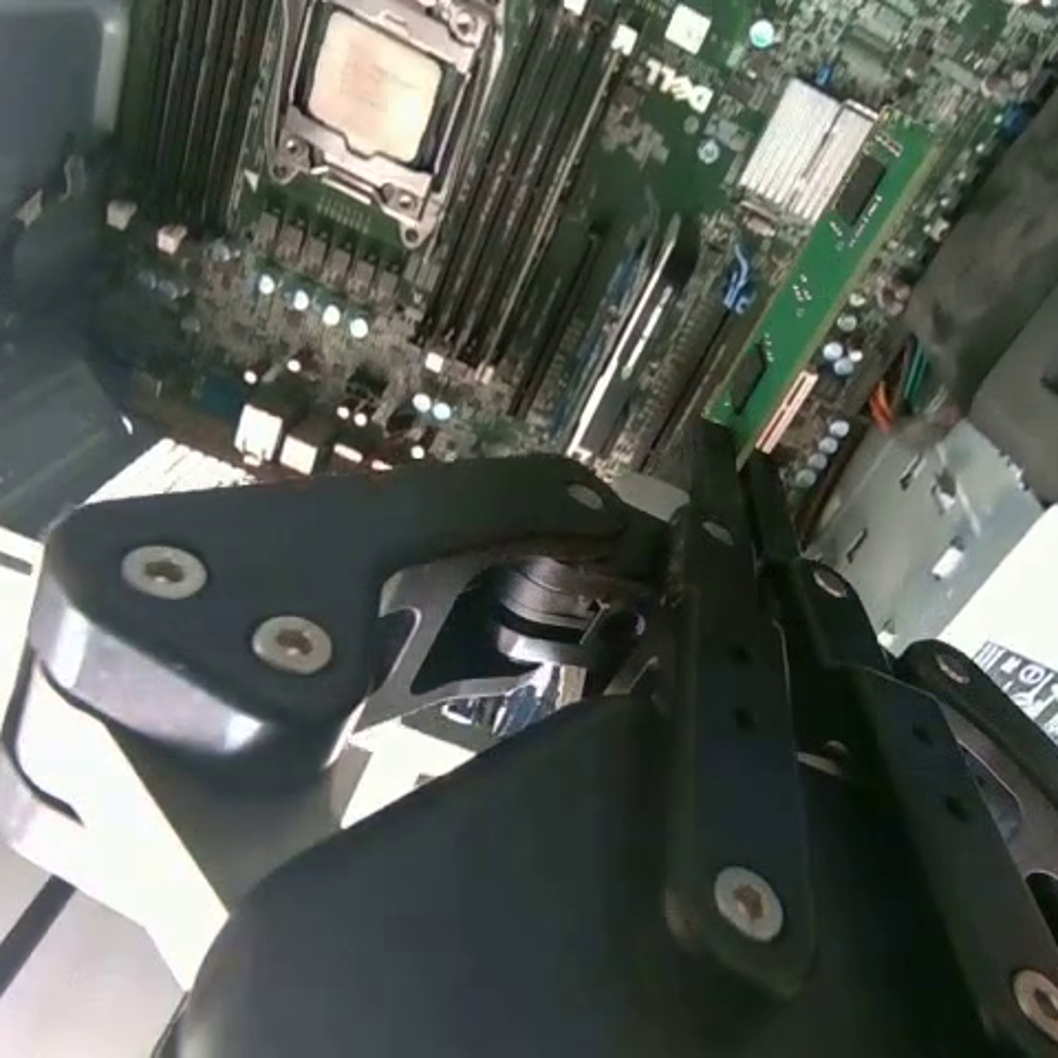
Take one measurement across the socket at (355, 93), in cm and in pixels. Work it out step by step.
Actual span ≈ 7.2 cm
Endpoints: (288, 70), (476, 135)
Span in the image = √((476 − 288)² + (135 − 70)²) = 199 px
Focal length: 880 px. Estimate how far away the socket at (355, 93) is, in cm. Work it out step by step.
Depth = focal length × actual span / span in the image = 880 × 7.2 / 199 = 31.8 cm
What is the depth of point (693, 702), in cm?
8.4
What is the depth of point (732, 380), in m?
0.176
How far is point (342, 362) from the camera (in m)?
0.387
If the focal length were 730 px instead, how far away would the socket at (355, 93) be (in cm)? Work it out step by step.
Depth = focal length × actual span / span in the image = 730 × 7.2 / 199 = 26.4 cm
